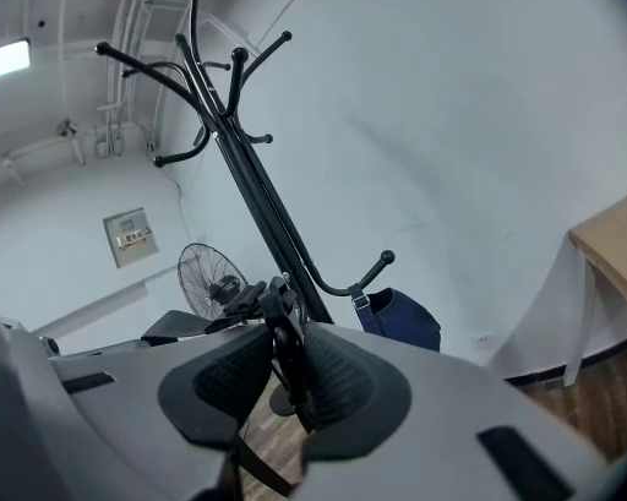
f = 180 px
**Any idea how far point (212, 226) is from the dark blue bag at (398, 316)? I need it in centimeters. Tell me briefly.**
Roughly 174.3 cm.

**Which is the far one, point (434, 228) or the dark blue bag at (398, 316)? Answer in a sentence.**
That's point (434, 228).

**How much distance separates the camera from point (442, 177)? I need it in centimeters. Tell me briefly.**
Roughly 57.2 cm from the viewpoint.

